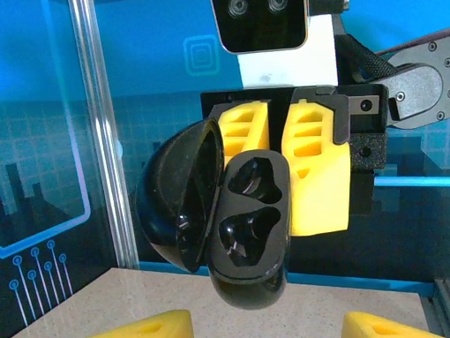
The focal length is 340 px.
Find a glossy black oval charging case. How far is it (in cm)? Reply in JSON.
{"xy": [202, 213], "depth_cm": 8.8}
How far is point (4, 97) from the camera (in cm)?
59.5
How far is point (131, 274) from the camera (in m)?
0.81
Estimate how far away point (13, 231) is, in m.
0.61
